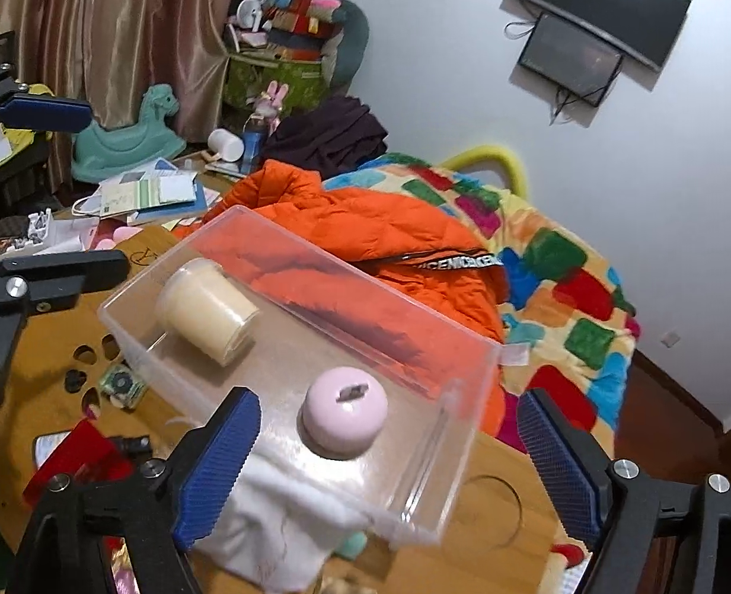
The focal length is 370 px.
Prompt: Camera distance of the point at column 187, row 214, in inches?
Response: approximately 30.4 inches

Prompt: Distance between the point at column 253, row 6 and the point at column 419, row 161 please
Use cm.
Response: approximately 137.9 centimetres

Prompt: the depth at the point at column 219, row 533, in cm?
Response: approximately 15.1 centimetres

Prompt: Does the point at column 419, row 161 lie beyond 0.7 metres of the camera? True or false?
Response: true

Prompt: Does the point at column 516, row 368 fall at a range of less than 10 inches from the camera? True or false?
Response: false

